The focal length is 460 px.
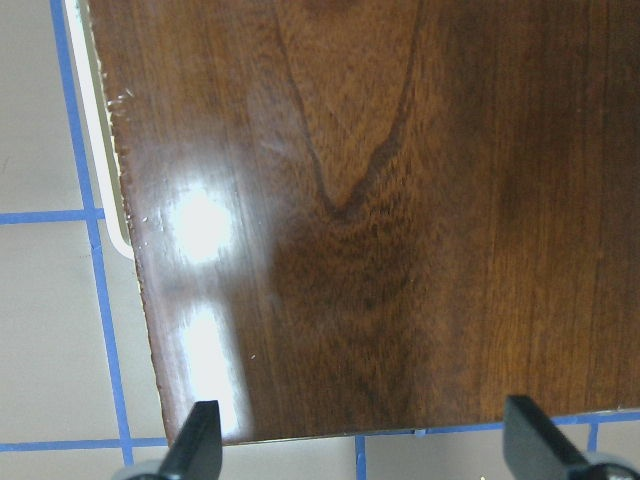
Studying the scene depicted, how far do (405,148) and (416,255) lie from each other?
0.051 metres

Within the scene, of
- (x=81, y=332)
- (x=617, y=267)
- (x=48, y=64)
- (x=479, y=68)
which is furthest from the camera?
(x=81, y=332)

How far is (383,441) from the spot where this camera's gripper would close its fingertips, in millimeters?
354

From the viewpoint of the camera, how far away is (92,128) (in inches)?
10.36

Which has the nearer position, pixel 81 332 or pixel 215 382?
pixel 215 382

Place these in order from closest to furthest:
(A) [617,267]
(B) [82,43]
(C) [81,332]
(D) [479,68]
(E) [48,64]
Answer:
(D) [479,68]
(A) [617,267]
(B) [82,43]
(E) [48,64]
(C) [81,332]

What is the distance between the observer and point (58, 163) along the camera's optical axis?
42.0 cm

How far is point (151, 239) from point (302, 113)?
0.091 metres

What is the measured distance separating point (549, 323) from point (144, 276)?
199 millimetres

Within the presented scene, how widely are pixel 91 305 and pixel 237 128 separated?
323 mm

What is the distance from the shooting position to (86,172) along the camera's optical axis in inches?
16.60

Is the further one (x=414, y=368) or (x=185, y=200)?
(x=414, y=368)

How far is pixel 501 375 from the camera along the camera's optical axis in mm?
236

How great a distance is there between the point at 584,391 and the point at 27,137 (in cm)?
47.0

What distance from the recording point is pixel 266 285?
224 mm

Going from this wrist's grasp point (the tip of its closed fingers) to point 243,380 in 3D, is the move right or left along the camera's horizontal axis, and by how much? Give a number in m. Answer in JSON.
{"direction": "left", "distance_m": 0.052}

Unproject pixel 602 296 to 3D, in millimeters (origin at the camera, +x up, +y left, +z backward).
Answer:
(-27, -138, -228)

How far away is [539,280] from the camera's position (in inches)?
8.88

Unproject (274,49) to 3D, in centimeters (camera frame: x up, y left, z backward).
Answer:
(8.3, 2.1, -20.1)

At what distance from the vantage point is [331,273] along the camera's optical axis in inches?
8.78

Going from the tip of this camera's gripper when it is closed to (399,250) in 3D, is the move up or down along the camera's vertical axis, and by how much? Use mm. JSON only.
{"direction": "up", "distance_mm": 53}

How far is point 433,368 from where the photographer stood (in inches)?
9.24

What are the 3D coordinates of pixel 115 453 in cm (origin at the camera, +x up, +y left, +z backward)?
(-22.0, 21.6, -48.1)

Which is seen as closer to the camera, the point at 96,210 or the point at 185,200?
the point at 185,200

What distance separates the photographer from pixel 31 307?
17.66 inches

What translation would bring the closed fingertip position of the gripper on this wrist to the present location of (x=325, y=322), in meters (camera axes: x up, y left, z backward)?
(0.018, 0.011, -0.068)

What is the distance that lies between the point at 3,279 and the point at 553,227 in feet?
1.552
